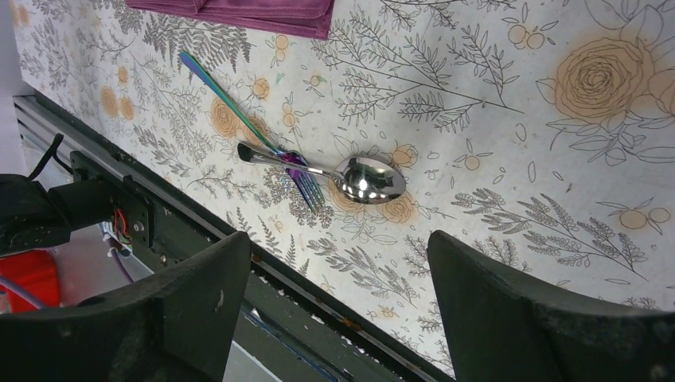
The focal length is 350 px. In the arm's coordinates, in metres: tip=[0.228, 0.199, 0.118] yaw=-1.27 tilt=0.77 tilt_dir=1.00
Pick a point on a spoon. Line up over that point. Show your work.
Spoon: pixel (371, 183)
Spot straight below the gripper: (427, 178)
Gap right in the picture ~ -0.040 m
Gap up in the picture ~ -0.007 m
Picture right, in the arm's axes = (cos(yaw), sin(yaw)) = (cos(-1.27), sin(-1.27)) = (0.296, -0.955)
Picture up, in the arm's axes = (-sin(yaw), cos(yaw)) = (0.955, 0.296)
Move = gap right * picture right + gap up * picture up = -0.040 * (0.296, -0.955) + (-0.007) * (0.955, 0.296) = (-0.019, 0.036) m
New position = tip + move = (0.228, 0.199) + (-0.019, 0.036) = (0.209, 0.235) m
Length of the move = sqrt((-0.019)**2 + 0.036**2) = 0.041 m
Lined up before moving (within 0.02 m)? 0.041 >= 0.02, so no
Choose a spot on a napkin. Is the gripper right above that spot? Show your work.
Napkin: pixel (298, 17)
Spot straight below the gripper: (427, 178)
Gap right in the picture ~ -0.103 m
Gap up in the picture ~ 0.111 m
Picture right, in the arm's axes = (cos(yaw), sin(yaw)) = (cos(-1.27), sin(-1.27)) = (0.296, -0.955)
Picture up, in the arm's axes = (-sin(yaw), cos(yaw)) = (0.955, 0.296)
Move = gap right * picture right + gap up * picture up = -0.103 * (0.296, -0.955) + 0.111 * (0.955, 0.296) = (0.076, 0.131) m
New position = tip + move = (0.228, 0.199) + (0.076, 0.131) = (0.304, 0.330) m
Length of the move = sqrt(0.076**2 + 0.131**2) = 0.151 m
Lined up (within 0.02 m)? 0.151 >= 0.02, so no
